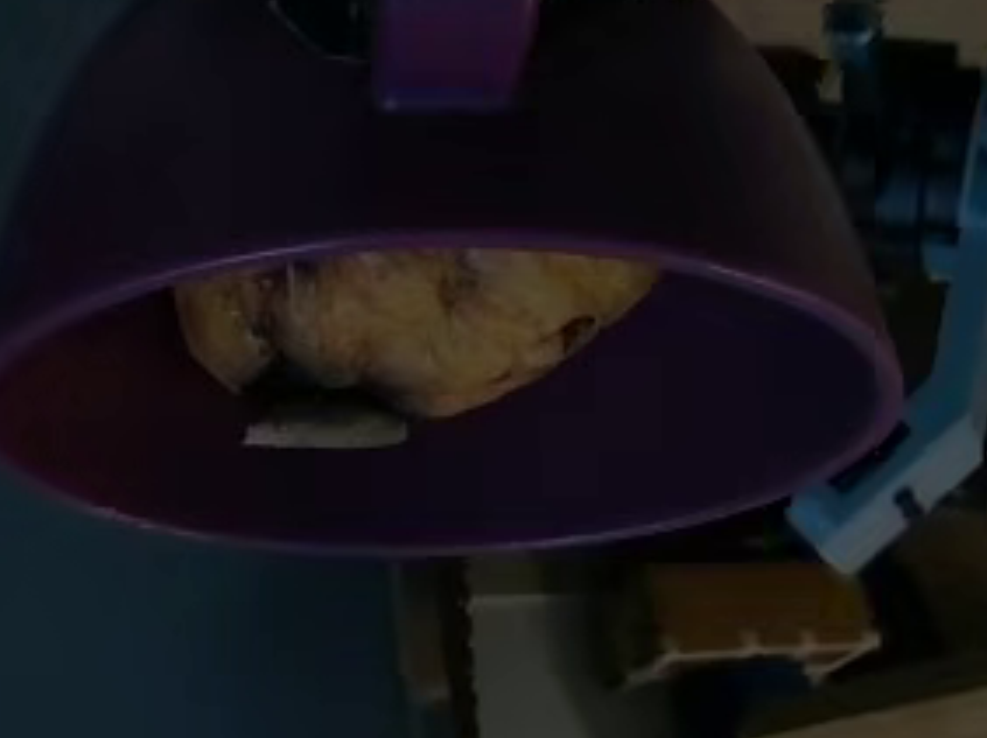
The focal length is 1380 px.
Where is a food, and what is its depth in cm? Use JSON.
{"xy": [421, 330], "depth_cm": 15.8}
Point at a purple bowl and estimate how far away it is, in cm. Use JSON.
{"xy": [201, 152], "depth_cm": 10.0}
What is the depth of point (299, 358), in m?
0.155
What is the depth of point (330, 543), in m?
0.165
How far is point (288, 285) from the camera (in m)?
0.157
